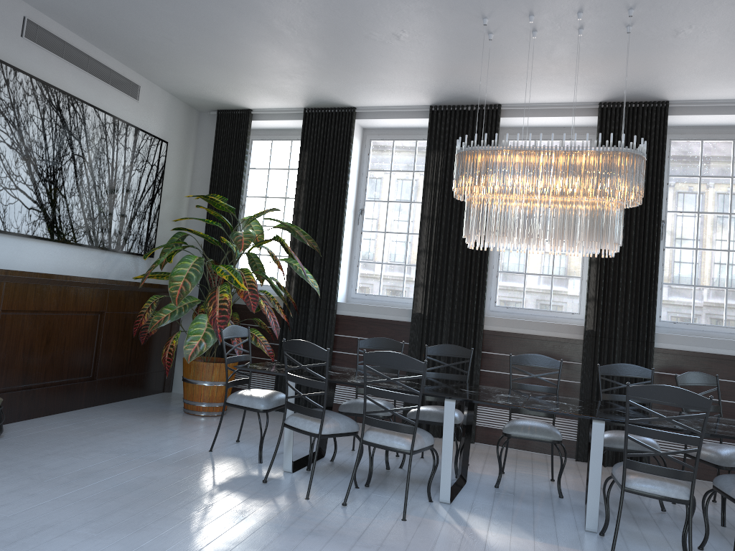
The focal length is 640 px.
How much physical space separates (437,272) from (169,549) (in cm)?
391

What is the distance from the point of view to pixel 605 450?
4.51m

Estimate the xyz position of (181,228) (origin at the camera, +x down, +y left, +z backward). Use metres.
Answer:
(-0.21, 1.80, -6.18)

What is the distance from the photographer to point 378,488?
4.26 metres

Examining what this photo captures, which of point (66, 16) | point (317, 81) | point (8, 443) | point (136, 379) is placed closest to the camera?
point (8, 443)

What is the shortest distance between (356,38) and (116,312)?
140 inches

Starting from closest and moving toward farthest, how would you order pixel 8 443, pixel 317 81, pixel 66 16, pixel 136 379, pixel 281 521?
pixel 281 521
pixel 8 443
pixel 66 16
pixel 317 81
pixel 136 379

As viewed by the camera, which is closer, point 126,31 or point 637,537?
point 637,537

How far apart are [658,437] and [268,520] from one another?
6.95 ft

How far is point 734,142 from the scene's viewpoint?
592 centimetres

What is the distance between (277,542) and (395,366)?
1.16 m

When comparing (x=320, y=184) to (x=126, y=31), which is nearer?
(x=126, y=31)

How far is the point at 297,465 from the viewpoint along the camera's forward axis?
4539 millimetres

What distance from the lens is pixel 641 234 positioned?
226 inches

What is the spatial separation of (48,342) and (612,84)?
536 centimetres

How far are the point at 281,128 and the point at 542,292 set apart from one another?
11.7 ft

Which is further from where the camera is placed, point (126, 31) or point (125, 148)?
point (125, 148)

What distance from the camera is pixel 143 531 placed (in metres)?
3.14

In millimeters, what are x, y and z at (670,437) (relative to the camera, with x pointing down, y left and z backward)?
(965, -1562, -3276)

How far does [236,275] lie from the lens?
19.0 ft

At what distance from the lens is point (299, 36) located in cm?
512

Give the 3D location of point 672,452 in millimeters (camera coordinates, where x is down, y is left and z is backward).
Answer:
(1042, -1568, -3272)

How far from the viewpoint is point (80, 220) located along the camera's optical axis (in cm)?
571
